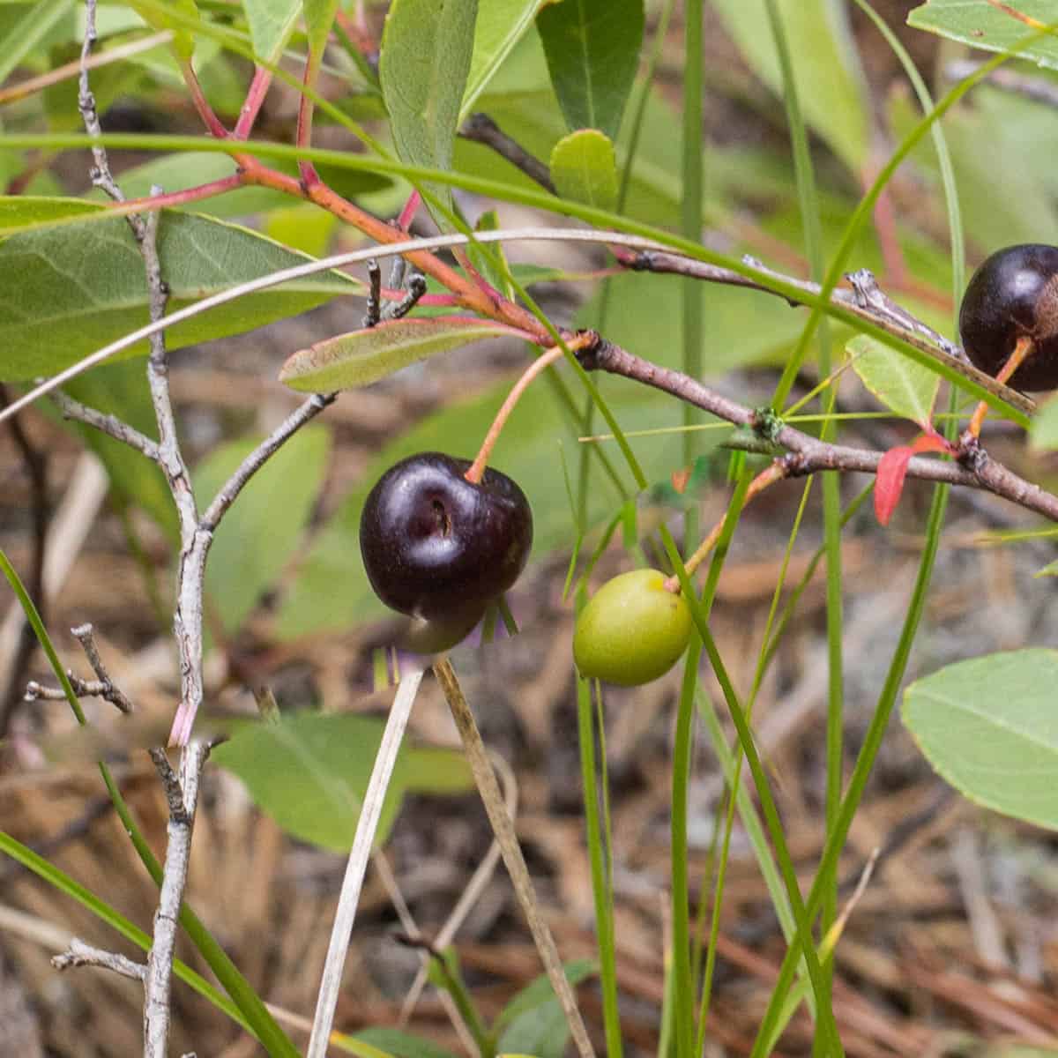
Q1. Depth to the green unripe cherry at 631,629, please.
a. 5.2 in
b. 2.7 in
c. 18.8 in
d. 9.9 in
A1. a.

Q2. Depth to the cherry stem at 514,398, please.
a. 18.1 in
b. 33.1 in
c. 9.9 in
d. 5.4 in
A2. d.

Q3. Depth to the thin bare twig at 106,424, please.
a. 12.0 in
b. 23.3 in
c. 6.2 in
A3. c.

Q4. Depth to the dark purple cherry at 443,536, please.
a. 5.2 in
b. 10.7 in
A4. a.

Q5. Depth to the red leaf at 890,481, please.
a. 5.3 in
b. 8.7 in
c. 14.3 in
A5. a.

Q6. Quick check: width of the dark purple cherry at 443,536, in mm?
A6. 12 mm

